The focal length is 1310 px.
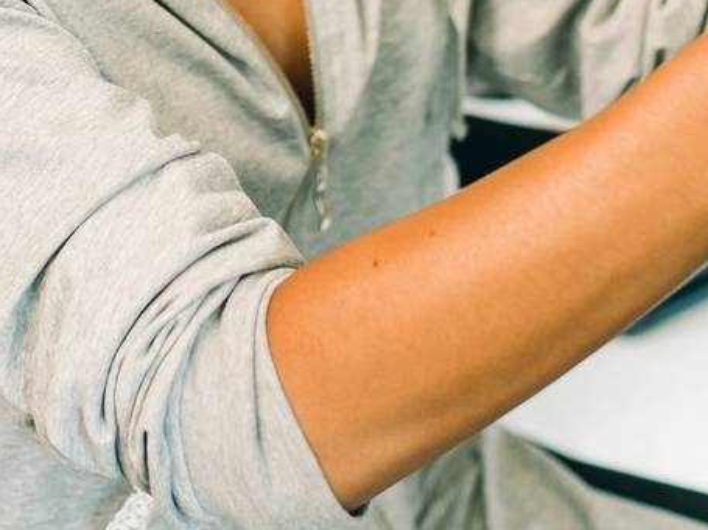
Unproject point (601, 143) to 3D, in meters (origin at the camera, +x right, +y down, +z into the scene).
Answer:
(0.09, -0.04, 0.46)

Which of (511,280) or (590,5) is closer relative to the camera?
(511,280)

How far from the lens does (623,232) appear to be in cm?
45

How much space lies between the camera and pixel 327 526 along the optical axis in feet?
1.58

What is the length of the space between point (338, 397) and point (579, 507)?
41cm

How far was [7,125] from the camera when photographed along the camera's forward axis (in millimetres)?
478

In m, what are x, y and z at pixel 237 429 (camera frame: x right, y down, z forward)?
(-0.04, 0.06, 0.46)

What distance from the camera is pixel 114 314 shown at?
0.46 metres

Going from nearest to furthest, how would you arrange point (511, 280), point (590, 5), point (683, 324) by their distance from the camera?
1. point (511, 280)
2. point (590, 5)
3. point (683, 324)

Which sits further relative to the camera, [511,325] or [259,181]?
[259,181]

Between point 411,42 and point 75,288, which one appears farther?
point 411,42

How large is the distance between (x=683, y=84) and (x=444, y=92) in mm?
379

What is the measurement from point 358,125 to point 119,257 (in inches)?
11.5

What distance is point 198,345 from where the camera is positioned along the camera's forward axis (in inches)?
18.4

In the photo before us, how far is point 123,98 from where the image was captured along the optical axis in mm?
499

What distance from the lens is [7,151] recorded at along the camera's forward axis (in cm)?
47

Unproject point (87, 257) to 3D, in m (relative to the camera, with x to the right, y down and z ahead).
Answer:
(-0.09, 0.00, 0.46)

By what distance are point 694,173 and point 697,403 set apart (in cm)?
92

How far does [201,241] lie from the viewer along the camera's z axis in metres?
0.46

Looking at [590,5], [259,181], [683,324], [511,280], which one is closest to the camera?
[511,280]

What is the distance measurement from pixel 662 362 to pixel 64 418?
100 centimetres

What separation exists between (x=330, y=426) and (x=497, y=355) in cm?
6

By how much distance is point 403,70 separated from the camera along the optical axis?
755 mm
